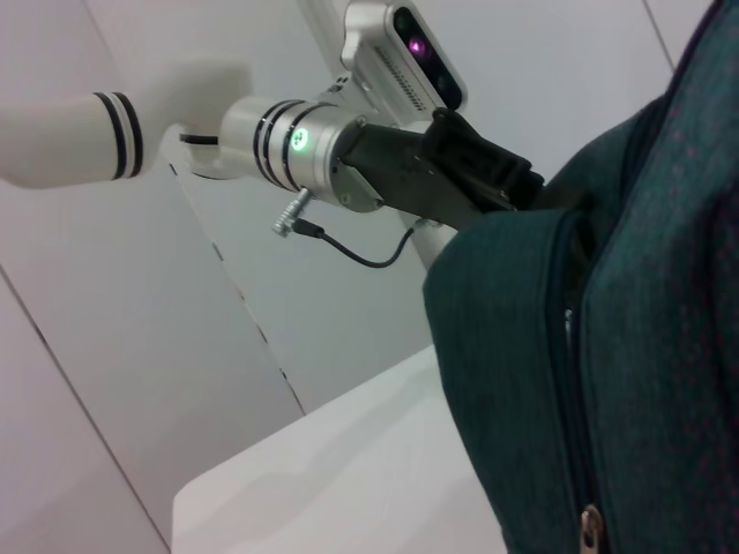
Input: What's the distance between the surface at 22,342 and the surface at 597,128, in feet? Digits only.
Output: 3.4
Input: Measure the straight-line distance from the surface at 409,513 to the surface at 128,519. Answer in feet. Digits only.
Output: 3.4
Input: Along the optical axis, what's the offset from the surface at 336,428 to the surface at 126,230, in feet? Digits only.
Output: 2.0
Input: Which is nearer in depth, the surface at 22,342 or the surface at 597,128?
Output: surface at 597,128
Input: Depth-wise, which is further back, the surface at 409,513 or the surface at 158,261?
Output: surface at 158,261
